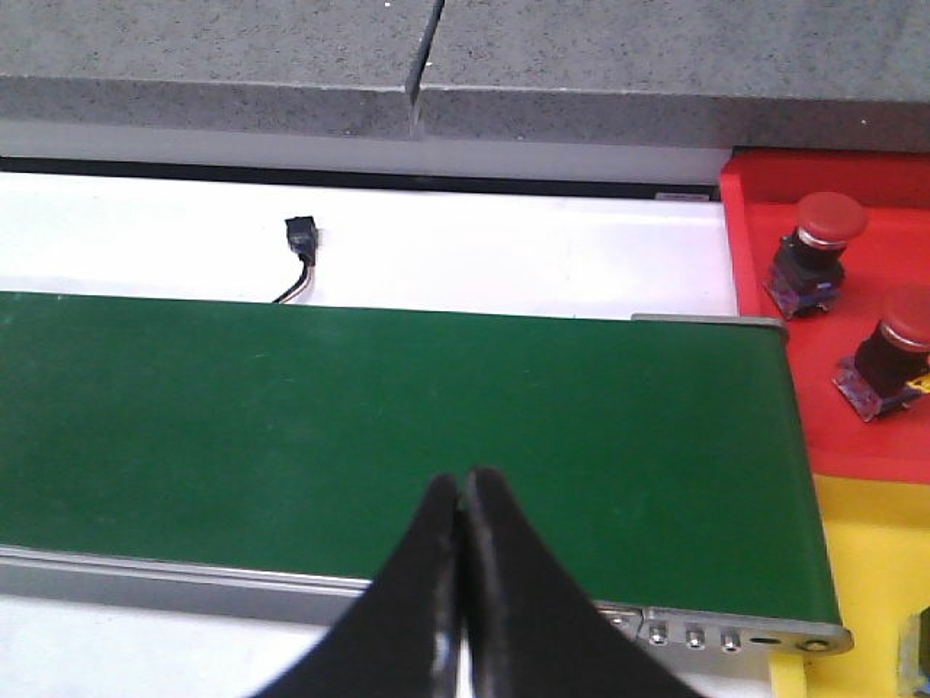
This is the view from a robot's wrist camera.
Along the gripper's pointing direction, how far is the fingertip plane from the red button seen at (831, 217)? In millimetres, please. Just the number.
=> 301
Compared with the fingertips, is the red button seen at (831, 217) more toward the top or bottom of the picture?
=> top
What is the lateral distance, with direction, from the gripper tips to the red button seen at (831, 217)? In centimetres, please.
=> right: 20.1
